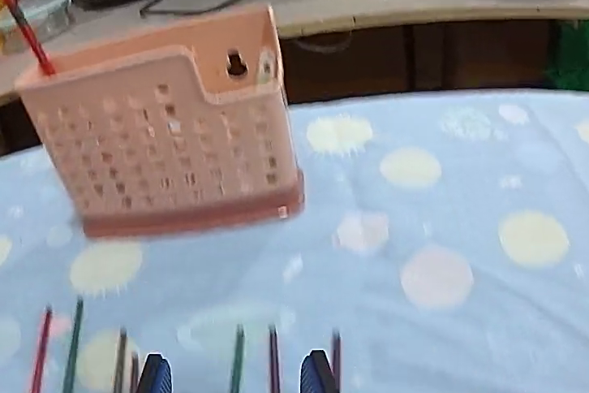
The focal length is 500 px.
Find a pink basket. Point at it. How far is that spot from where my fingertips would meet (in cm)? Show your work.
Where the fingertips would meet: at (240, 385), depth ~ 12.9 cm
Pink basket: at (166, 127), depth ~ 33.6 cm
Forward = object depth - fingertip depth = 33.6 - 12.9 = 20.7 cm
Right of the fingertips ~ -4.8 cm
Down from the fingertips ~ -11.8 cm
Total distance = sqrt(forward**2 + right**2 + down**2) = sqrt(20.7**2 + (-4.8)**2 + (-11.8)**2) = 24.3 cm
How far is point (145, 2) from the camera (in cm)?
86.9
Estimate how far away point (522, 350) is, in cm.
25.3
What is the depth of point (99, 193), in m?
0.389
